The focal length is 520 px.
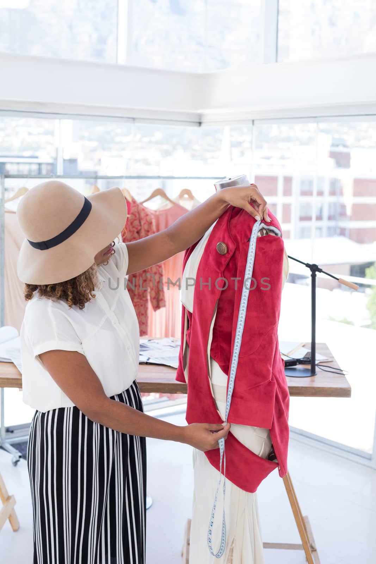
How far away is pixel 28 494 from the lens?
2.99 meters

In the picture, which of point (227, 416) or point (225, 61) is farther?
point (225, 61)

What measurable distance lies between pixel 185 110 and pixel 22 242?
5.05 ft

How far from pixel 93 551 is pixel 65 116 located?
2765 millimetres

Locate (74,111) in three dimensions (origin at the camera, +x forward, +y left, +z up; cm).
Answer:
(347, 75, 113)

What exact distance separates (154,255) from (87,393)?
1.92 feet

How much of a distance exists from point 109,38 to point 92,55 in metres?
0.17

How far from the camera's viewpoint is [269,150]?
147 inches

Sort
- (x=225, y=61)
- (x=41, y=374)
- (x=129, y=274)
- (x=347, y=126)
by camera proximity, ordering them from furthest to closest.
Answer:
(x=225, y=61) > (x=347, y=126) > (x=129, y=274) > (x=41, y=374)

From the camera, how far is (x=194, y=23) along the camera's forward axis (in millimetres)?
3852

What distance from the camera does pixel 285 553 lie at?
2578 mm

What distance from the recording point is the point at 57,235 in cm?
142

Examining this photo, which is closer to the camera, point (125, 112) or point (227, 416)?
point (227, 416)

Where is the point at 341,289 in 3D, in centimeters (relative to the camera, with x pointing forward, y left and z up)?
(351, -103, -5)

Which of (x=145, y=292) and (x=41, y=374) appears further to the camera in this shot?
(x=145, y=292)

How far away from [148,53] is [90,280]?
2.81 meters

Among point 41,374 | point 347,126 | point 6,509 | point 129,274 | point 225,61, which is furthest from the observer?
point 225,61

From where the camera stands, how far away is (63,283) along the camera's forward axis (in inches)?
58.1

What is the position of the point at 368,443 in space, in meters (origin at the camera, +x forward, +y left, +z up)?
(3.49, -1.20, -1.08)

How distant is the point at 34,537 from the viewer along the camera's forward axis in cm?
164

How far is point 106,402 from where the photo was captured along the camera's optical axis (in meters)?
1.44

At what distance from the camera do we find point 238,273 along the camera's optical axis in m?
1.50

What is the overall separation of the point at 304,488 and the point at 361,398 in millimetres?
759
